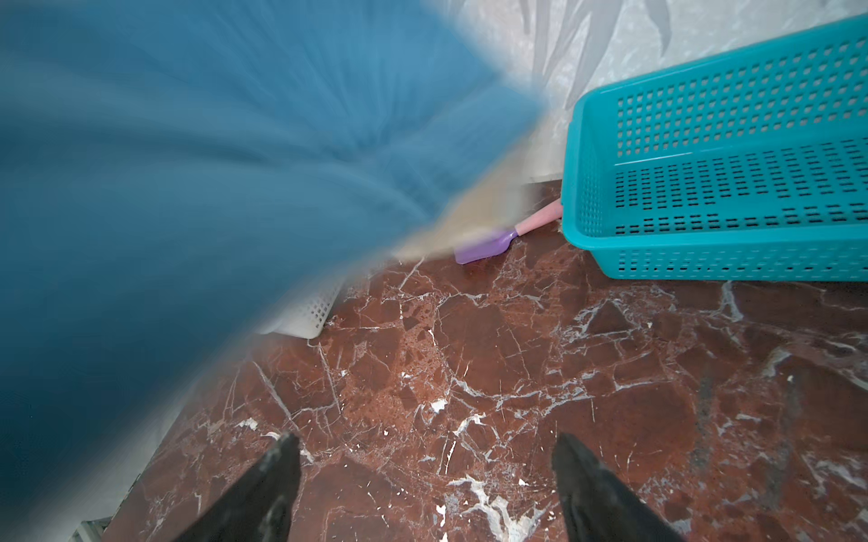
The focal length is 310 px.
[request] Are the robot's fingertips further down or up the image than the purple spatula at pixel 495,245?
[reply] down
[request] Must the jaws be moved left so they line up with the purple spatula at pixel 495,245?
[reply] no
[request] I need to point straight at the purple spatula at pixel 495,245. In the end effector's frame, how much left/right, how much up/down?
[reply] right 11.6 centimetres / down 8.8 centimetres
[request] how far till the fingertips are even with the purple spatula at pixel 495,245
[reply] 37.3 centimetres
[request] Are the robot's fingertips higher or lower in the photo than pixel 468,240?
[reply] lower
